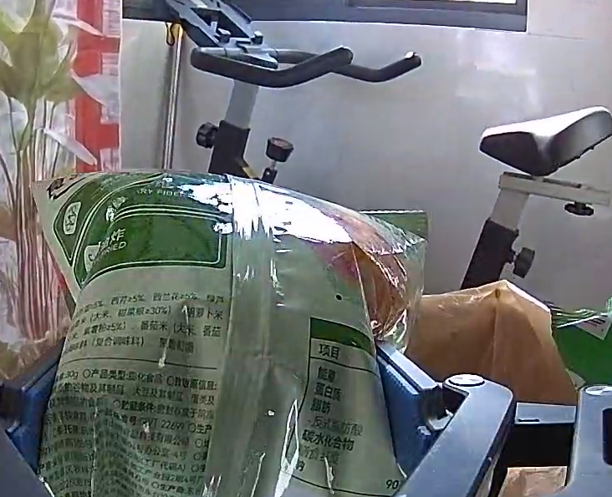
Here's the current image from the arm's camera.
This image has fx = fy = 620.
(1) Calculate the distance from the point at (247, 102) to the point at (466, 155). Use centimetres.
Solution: About 48.4 centimetres
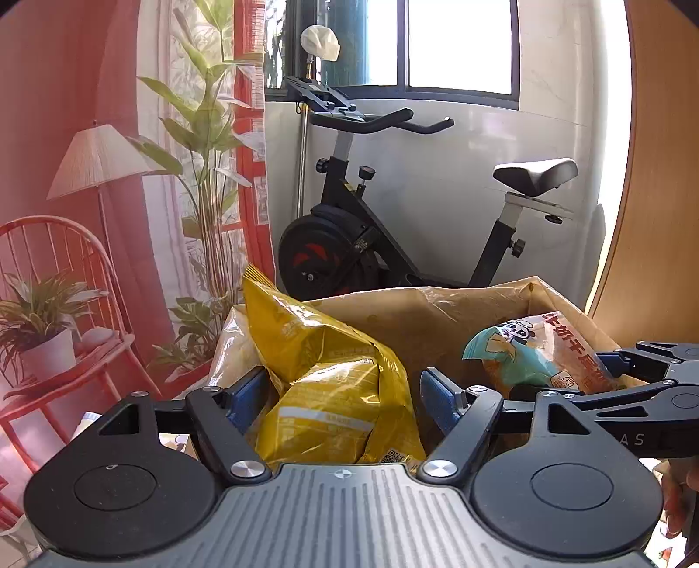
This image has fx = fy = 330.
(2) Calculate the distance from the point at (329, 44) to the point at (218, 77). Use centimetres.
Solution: About 82.9 centimetres
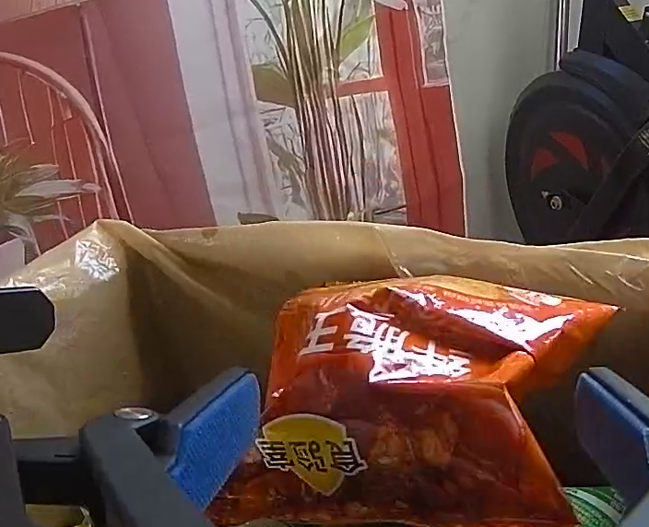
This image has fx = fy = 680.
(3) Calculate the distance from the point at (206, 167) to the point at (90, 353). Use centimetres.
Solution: About 58.7 centimetres
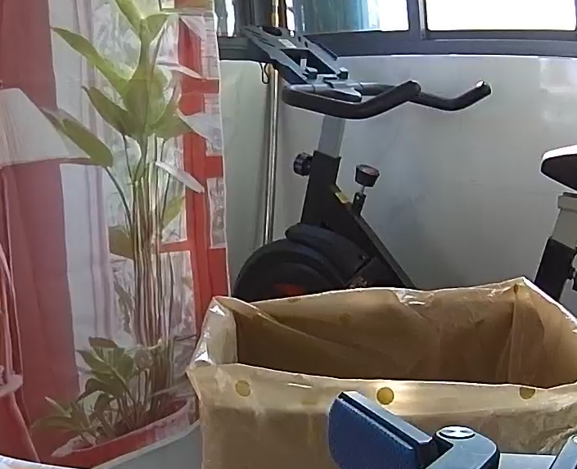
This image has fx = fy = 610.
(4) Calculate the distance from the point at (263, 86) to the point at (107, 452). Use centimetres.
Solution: About 114.1 centimetres
